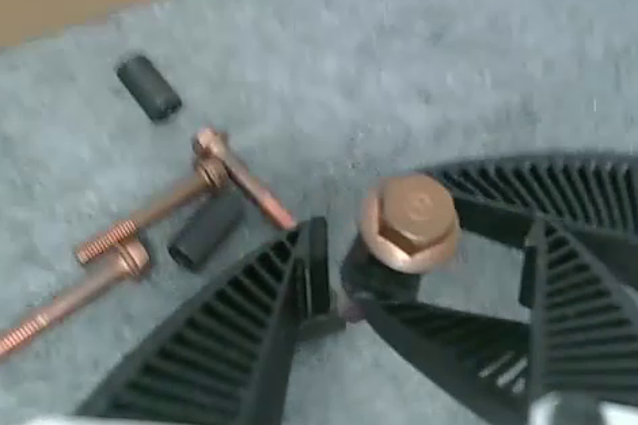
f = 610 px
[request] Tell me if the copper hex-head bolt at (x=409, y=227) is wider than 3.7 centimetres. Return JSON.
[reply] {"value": false}
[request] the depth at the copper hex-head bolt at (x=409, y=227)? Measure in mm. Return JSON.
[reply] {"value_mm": 124}
